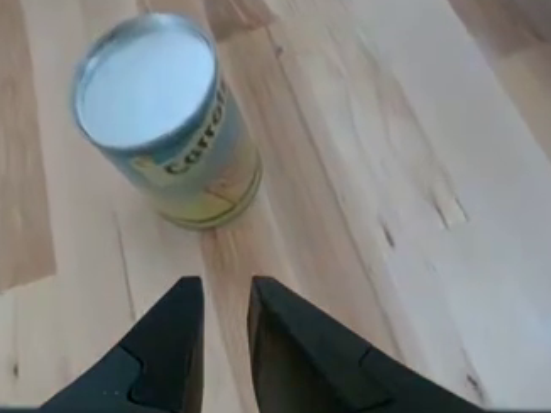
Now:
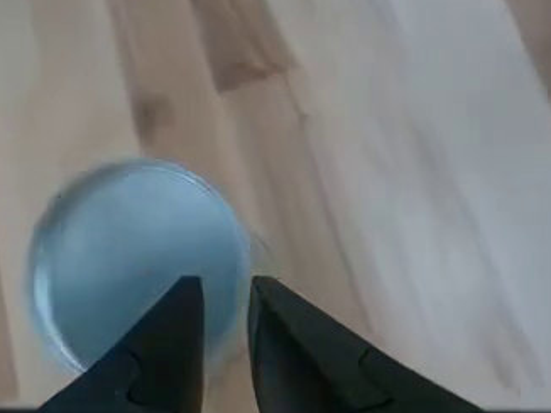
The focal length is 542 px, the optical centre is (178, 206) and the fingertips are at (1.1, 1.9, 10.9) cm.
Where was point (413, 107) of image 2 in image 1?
[361, 36]
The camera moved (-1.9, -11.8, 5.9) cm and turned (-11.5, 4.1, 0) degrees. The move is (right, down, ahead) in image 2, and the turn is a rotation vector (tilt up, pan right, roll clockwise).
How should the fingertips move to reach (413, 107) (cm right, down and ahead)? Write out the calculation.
Same point in image 1: (361, 36)
Lens distortion: small
Corrected for the turn = (361, 36) rotated by (11.5, -4.1, 0) degrees = (333, -88)
Parallax in y = -88 - 107 = -195 px
Pixels from centre = -88 - 206 = -294 px
Depth = (focal length * move down - pixels from centre * move ahead) / parallax = (542 * (-11.8) - (-294) * 5.9) / (-195) = (-6395.6 - (-1734.6)) / (-195) = -4661 / (-195) = 23.9 cm
Right of the camera = (x - centre x) * depth / focal length = (413 - 178) * 23.9 / 542 = 10.4 cm
Down from the camera = (y - centre y) * depth / focal length = (107 - 206) * 23.9 / 542 = -4.4 cm
From the fingertips = (right, down, depth) - fingertips = (10.4, -4.4, 23.9) - (1.1, 1.9, 10.9) = (9.3, -6.3, 13.0) cm
Is that point where the fingertips would close? no
